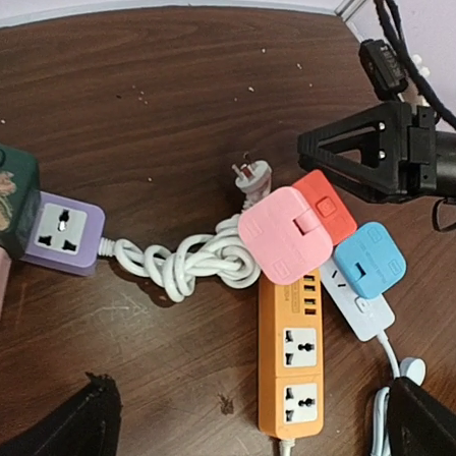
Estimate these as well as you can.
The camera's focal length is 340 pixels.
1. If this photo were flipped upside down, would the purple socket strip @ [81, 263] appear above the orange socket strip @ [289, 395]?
no
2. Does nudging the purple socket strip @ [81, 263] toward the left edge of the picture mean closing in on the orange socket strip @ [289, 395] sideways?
no
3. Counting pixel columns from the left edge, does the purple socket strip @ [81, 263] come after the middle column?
no
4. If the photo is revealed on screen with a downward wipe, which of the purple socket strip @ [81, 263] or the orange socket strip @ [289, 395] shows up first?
the purple socket strip
